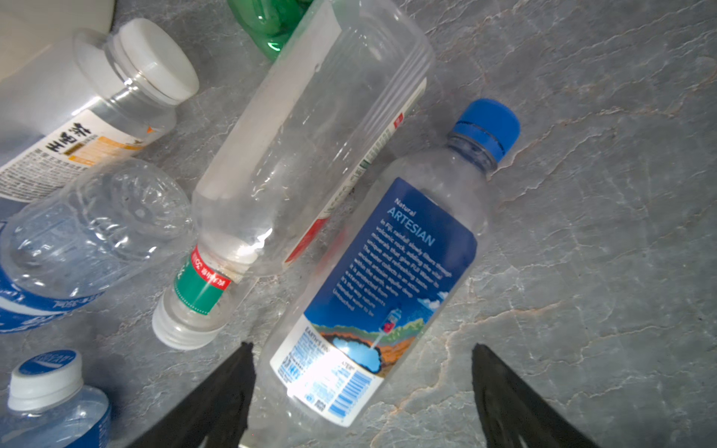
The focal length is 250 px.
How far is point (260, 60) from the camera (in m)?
0.17
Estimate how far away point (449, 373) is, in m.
0.18
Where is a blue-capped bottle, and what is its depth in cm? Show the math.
Location: (399, 260)
Edges: (331, 245), (433, 319)
Size in the image = √((433 - 331)² + (319 - 245)²) = 126 px
Actual size ≈ 5.7 cm
Distance = focal length × actual size / size in the image = 250 × 5.7 / 126 = 11.3 cm
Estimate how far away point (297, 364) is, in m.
0.12
